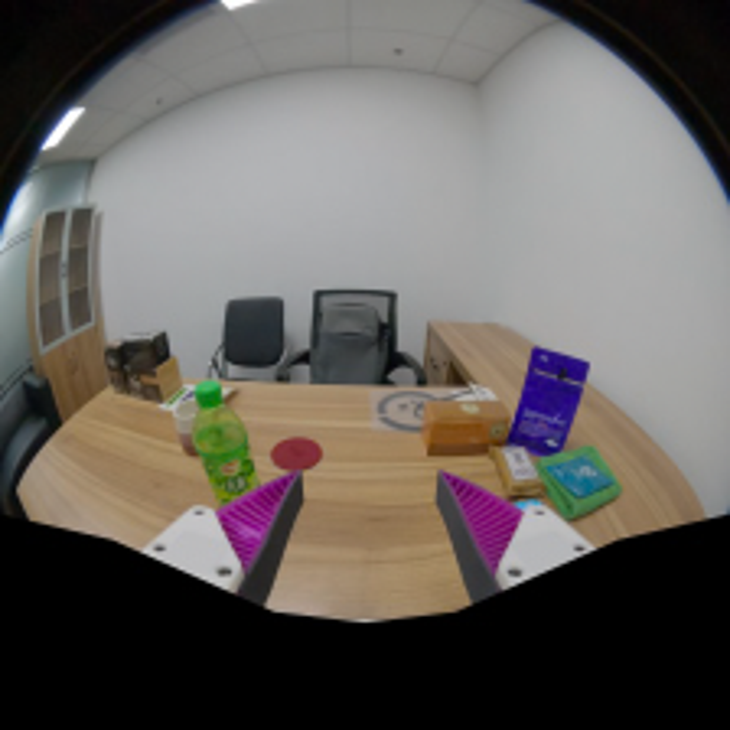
Input: Would you say the small dark red round coaster near 298,451 is behind the wooden table near 360,490, depth-wise, from the camera's view?
Output: Yes
Input: Note to self: check how much farther the purple upright box near 552,399 is from the camera than the teal packet near 581,487. Give it in centimeters.
Output: About 12.2cm
Input: How far away does pixel 141,337 sit from the point where this was shot? Give it in centimeters.
Output: About 54.0cm
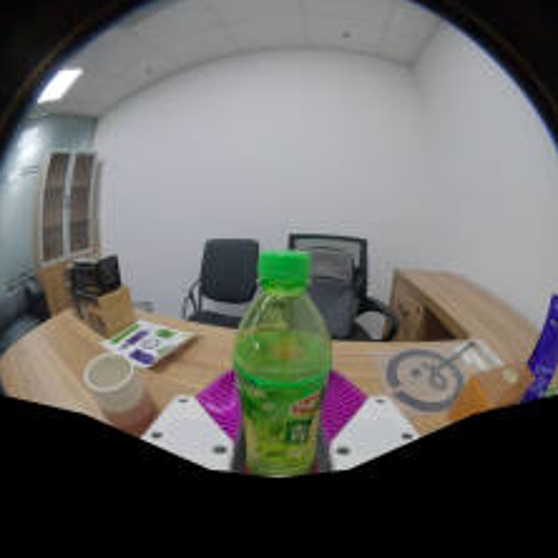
Input: Would you say the paper cup near 114,388 is behind the round marker disc near 426,380, depth-wise, from the camera's view?
Output: No
Input: Note to self: check how much farther pixel 458,285 is from the camera than the green-capped bottle near 282,363. Give it in centimeters.
Output: About 69.7cm
Input: How far away does the flat printed card near 149,343 sit from the point where this was shot? Give it in centimeters.
Output: About 36.3cm
